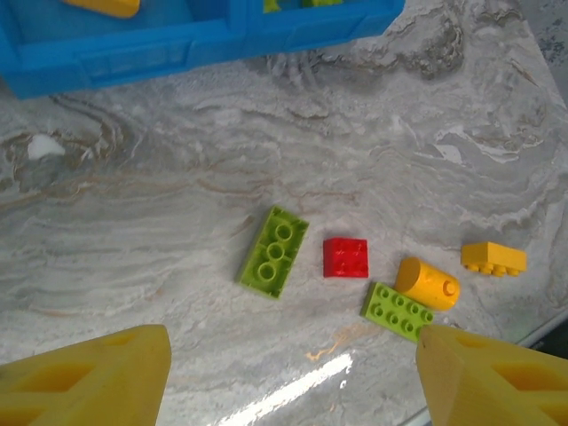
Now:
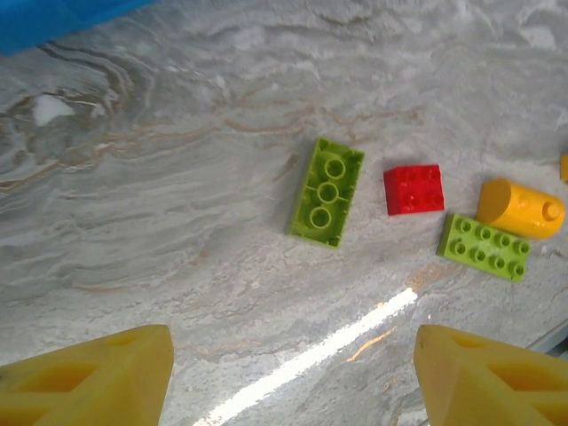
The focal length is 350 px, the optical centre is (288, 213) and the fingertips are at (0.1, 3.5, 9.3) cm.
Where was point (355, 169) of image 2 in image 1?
[300, 235]
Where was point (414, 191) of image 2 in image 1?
[346, 259]
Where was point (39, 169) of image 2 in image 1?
[21, 197]
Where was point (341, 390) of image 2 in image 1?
out of view
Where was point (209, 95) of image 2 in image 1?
[187, 157]
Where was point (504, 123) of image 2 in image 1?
[421, 214]
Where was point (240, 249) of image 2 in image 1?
[193, 291]
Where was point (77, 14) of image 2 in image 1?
[91, 78]
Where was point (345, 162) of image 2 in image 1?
[293, 228]
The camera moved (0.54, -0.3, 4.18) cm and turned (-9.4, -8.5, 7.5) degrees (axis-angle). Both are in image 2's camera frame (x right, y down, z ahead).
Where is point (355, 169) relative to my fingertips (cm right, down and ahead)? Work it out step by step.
Match in image 1: (300, 235)
Lens distortion: small
With the camera's turn undone = (300, 235) rotated by (9.4, 8.5, -7.5) degrees = (352, 172)
Shift in x = 352 - 355 = -3 px, too small to triangulate
Depth ≈ 21.8 cm
Right of the camera = (x - centre x) * depth / focal length = (355 - 288) * 21.8 / 350 = 4.2 cm
Down from the camera = (y - centre y) * depth / focal length = (169 - 213) * 21.8 / 350 = -2.7 cm
From the fingertips = (right, down, depth) - fingertips = (4.2, -2.7, 21.8) - (0.1, 3.5, 9.3) = (4.1, -6.2, 12.5) cm
Would the fingertips close on that exact spot? no
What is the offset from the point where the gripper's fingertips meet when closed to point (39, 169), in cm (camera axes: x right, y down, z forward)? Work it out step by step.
Match in image 1: (21, 197)
Lens distortion: small
With the camera's turn undone = (21, 197) rotated by (9.4, 8.5, -7.5) degrees = (89, 172)
Shift in x = 89 - 39 = 50 px
Pixels from centre = 89 - 288 = -199 px
Depth = (focal length * move right - pixels from centre * move ahead) / shift = (350 * 0.54 - (-199) * 4.18) / 50 = (189 - (-831.82)) / 50 = 1020.82 / 50 = 20.4 cm
Right of the camera ≈ -14.7 cm
Down from the camera ≈ -2.6 cm
From the fingertips = (right, down, depth) - fingertips = (-14.7, -2.6, 20.4) - (0.1, 3.5, 9.3) = (-14.8, -6.1, 11.1) cm
Would the fingertips close on that exact spot? no
